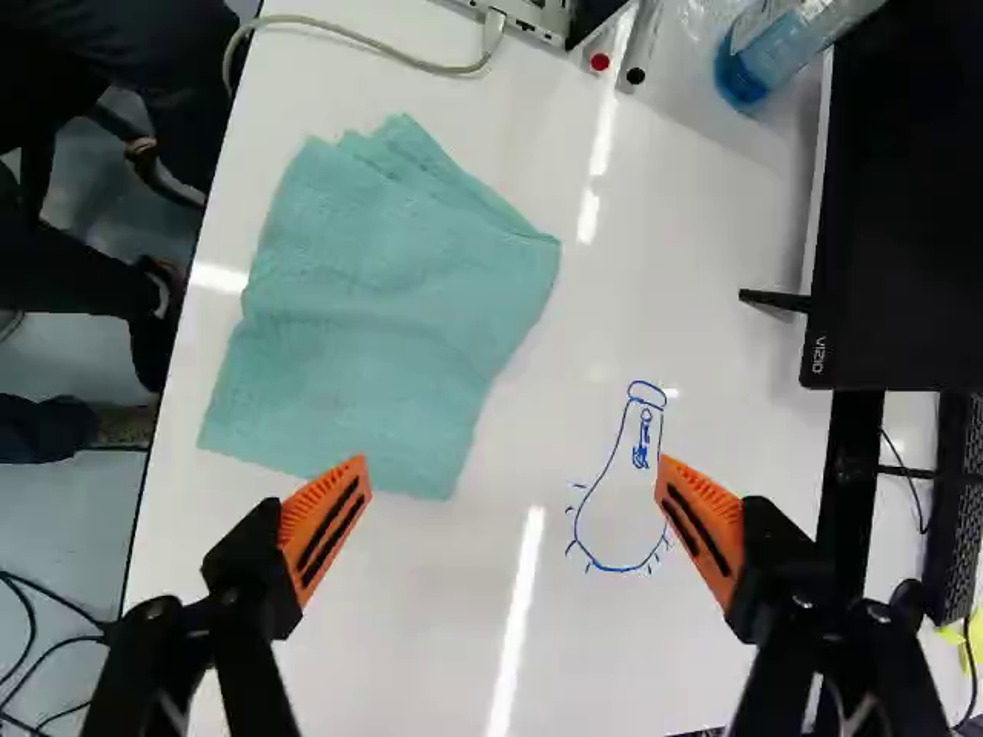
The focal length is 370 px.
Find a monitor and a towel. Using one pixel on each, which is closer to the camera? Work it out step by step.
Monitor: pixel (906, 200), depth ≈ 27.7 cm
Towel: pixel (384, 306), depth ≈ 24.2 cm
Compare the depths: 24.2 < 27.7
Closer: towel
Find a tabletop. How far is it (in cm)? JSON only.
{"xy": [446, 613], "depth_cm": 27.4}
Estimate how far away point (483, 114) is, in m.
0.29
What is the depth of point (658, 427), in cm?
33.5
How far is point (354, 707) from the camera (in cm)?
25.3
